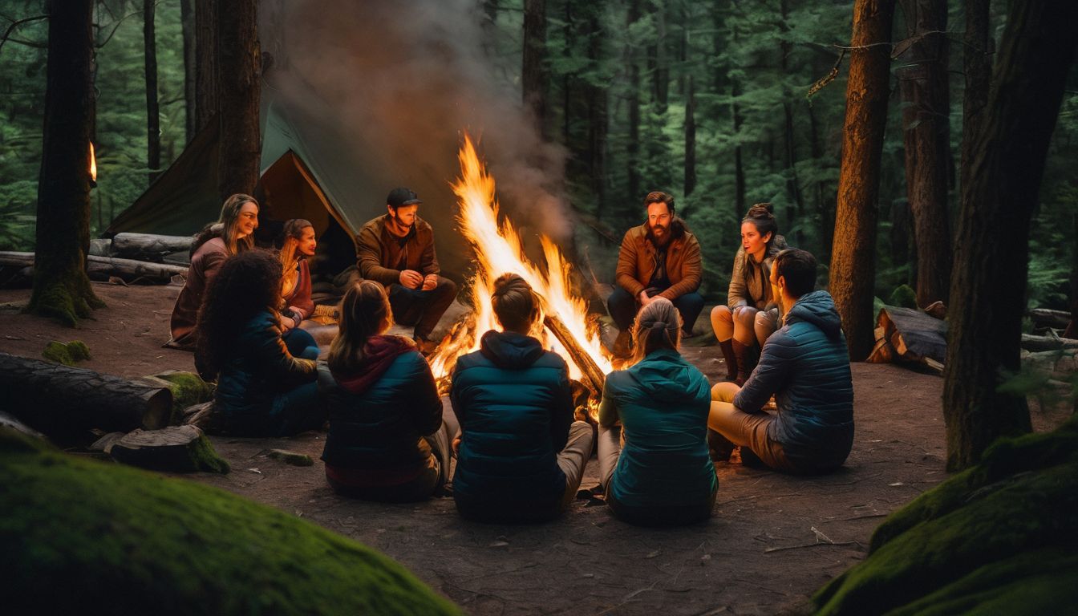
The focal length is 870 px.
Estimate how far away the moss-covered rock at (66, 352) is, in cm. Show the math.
Endpoints: (41, 354), (90, 353)
Real size: about 39.5 cm
Size in the image = sqrt((90 - 41)^2 + (354 - 353)^2) = 49 px
Distance from the camera = focal length * real size / size in the image = 870 * 39.5 / 49 = 701.3 cm
